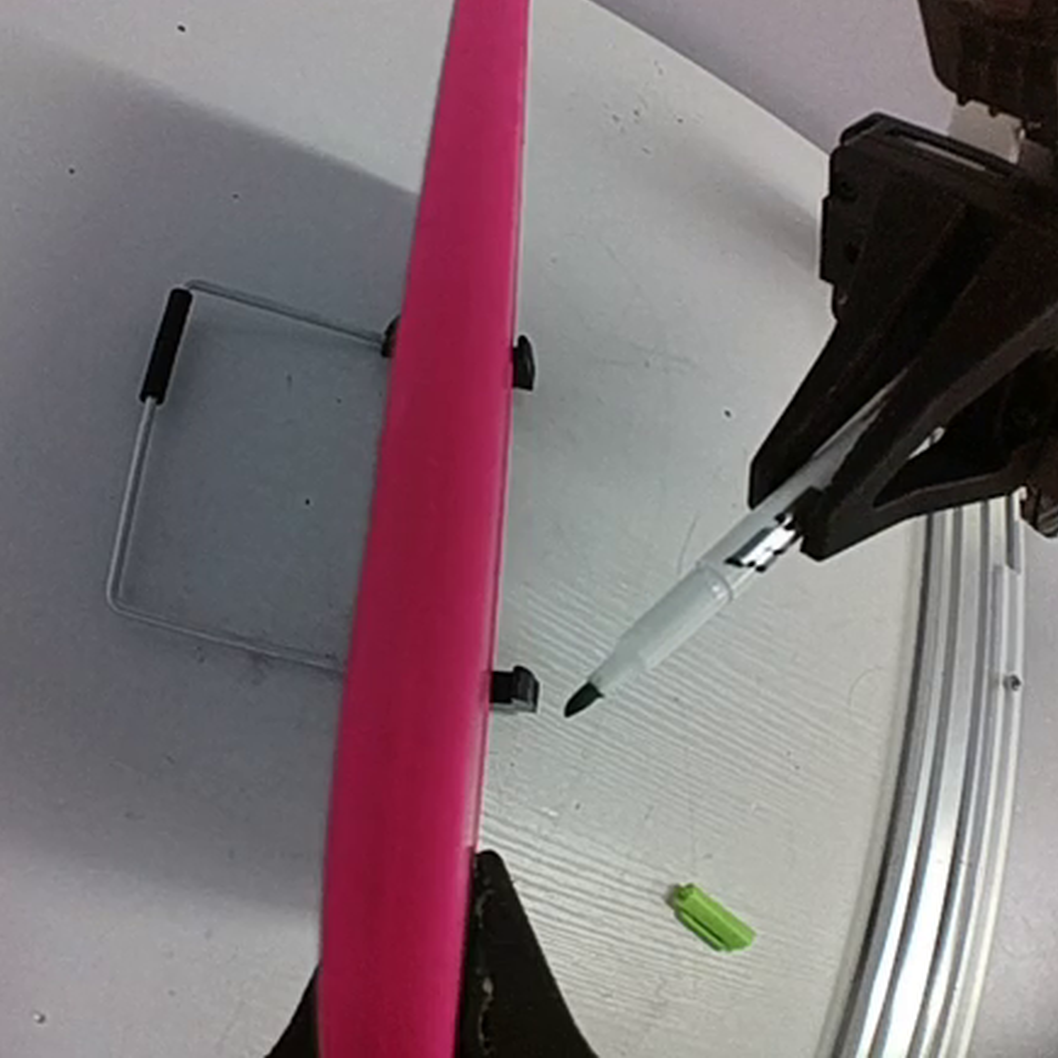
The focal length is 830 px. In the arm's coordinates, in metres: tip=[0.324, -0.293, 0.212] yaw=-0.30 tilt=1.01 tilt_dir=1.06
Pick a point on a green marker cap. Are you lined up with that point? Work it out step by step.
Green marker cap: pixel (721, 930)
Spot straight below the gripper: (261, 885)
Error right in the picture ≈ 0.193 m
Error up in the picture ≈ -0.024 m
Picture right, in the arm's axes = (cos(yaw), sin(yaw)) = (cos(-0.30), sin(-0.30)) = (0.955, -0.296)
Picture up, in the arm's axes = (-sin(yaw), cos(yaw)) = (0.296, 0.955)
Move = error right · picture right + error up · picture up = 0.193 · (0.955, -0.296) + (-0.024) · (0.296, 0.955) = (0.177, -0.080) m
New position = tip + move = (0.324, -0.293) + (0.177, -0.080) = (0.501, -0.373) m
Distance to move = √(0.177² + (-0.080)²) = 0.194 m
Lined up (within 0.02 m)? 0.194 ≥ 0.02, so no
